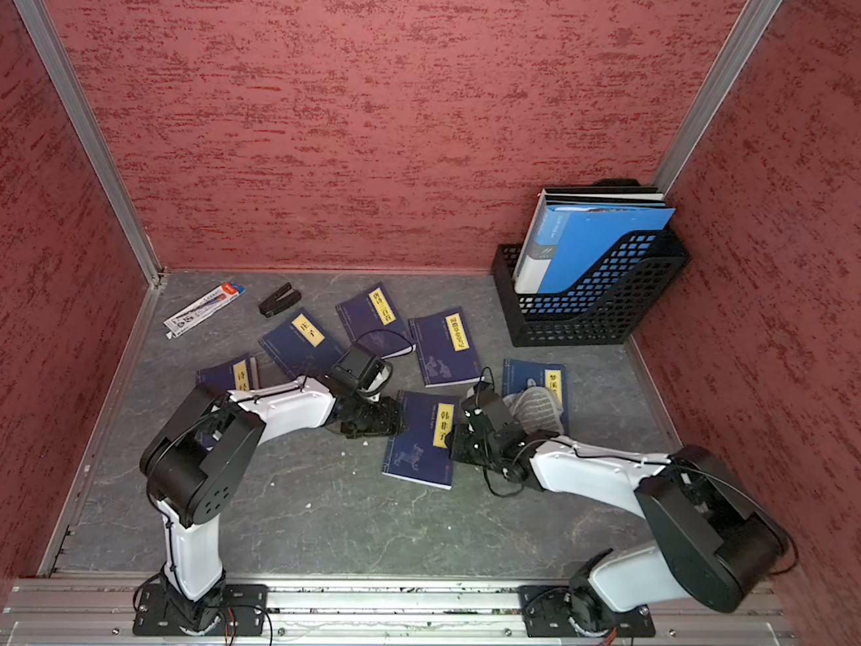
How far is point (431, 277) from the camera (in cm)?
122.9
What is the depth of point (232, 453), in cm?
49.3
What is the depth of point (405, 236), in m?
1.172
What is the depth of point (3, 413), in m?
0.745
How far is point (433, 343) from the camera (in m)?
1.082
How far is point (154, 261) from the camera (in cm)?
123.0
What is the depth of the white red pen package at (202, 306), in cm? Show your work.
Endpoints: (165, 330), (239, 283)
True size ≈ 20.7 cm
Size in pixels = √((239 - 165)² + (330 - 283)²) = 88 px
Focal length ≈ 480 px
Depth = focal length × true size / size in pixels = 480 × 20.7 / 88 = 112.9 cm
